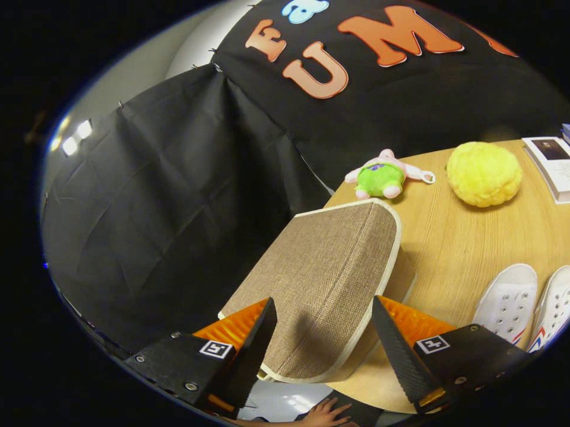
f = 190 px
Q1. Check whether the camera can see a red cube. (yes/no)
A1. no

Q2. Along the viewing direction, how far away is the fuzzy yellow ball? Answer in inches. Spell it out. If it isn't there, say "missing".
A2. eight inches

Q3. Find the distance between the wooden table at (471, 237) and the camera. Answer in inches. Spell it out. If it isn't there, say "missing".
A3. nine inches

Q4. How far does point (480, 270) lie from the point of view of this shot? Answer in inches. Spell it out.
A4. seven inches

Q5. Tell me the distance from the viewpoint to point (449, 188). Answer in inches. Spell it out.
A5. fourteen inches

